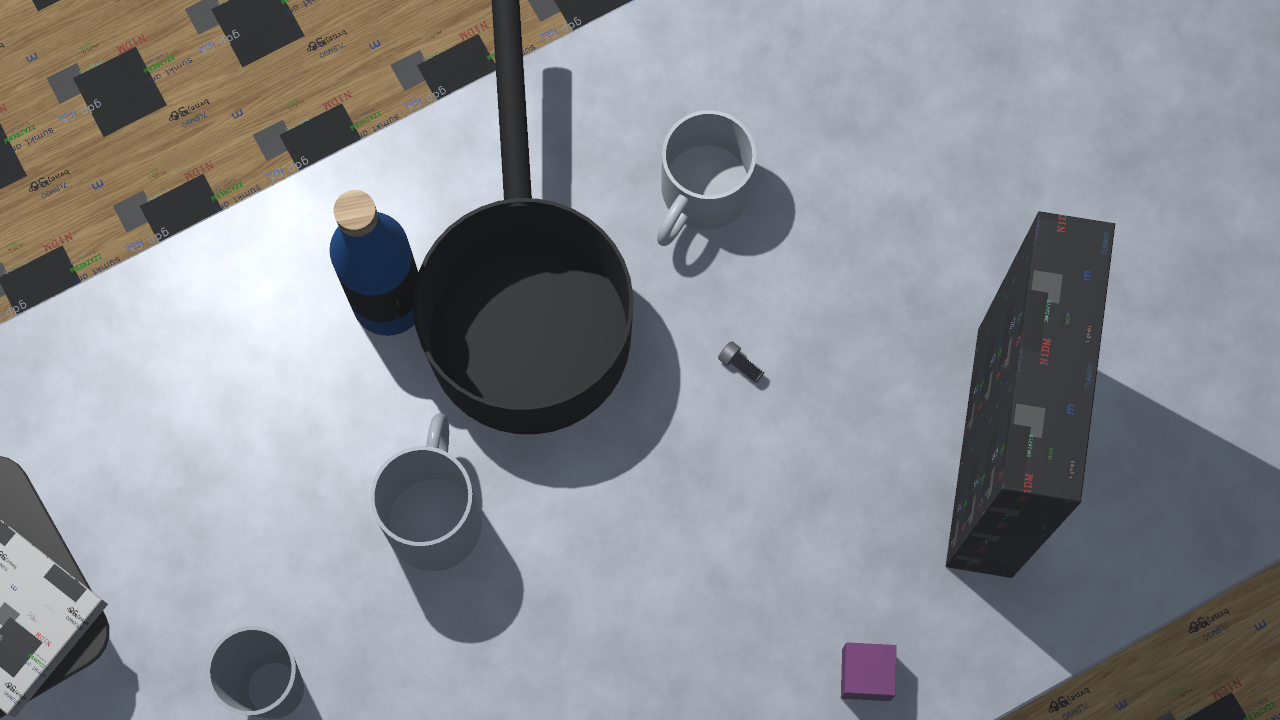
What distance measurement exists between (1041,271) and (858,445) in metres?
0.323

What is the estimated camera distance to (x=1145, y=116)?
1.944m

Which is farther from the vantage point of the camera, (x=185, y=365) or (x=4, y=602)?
(x=185, y=365)

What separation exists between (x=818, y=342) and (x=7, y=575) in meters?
0.657

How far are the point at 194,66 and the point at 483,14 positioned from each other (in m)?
0.328

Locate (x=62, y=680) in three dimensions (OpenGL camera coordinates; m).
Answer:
(-0.432, -0.240, -1.752)

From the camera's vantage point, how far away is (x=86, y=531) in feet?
6.089

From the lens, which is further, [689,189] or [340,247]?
[689,189]

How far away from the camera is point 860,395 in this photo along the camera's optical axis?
1.883 m

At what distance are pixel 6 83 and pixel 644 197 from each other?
1002mm

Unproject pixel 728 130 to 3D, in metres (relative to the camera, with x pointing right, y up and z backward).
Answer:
(0.071, 0.185, -1.888)

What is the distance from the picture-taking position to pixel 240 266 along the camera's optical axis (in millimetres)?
1912

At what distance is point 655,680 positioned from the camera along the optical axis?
1.825m

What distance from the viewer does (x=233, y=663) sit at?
1.767 meters

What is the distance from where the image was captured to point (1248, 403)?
74.05 inches

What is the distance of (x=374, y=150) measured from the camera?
193.8 centimetres
